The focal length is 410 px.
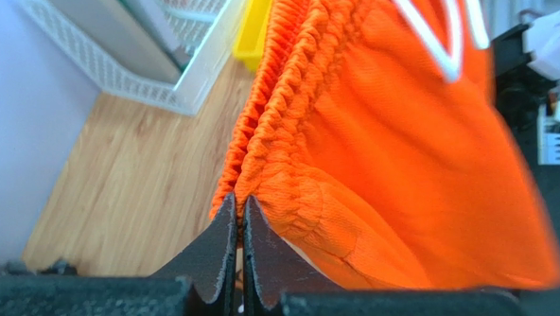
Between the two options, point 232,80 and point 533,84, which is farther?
point 232,80

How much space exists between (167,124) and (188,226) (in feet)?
0.729

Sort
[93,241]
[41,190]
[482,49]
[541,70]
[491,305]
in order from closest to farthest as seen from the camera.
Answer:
[491,305], [482,49], [541,70], [93,241], [41,190]

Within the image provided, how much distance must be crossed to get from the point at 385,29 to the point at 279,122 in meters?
0.074

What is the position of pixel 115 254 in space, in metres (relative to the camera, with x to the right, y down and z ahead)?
(-0.283, 0.165, 0.679)

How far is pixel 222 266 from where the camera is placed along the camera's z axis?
84mm

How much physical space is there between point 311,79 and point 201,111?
2.073ft

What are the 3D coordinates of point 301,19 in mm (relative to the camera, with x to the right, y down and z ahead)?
(9, -59, 173)

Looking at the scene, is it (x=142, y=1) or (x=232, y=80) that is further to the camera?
(x=232, y=80)

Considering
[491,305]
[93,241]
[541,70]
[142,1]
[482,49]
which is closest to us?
[491,305]

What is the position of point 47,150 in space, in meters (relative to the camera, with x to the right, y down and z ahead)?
(-0.457, -0.014, 0.762)

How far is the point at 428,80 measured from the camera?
0.677ft

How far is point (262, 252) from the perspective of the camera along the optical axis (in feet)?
0.304

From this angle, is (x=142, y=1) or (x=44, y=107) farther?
(x=44, y=107)

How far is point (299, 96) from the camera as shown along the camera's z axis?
169 mm

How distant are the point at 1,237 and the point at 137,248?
25.8 cm

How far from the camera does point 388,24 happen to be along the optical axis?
193mm

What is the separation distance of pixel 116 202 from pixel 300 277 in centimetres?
71.8

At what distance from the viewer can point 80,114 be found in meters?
0.828

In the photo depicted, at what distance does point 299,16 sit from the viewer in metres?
0.173

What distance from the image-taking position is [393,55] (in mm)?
200

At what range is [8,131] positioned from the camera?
678mm

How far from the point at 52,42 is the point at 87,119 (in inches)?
6.85
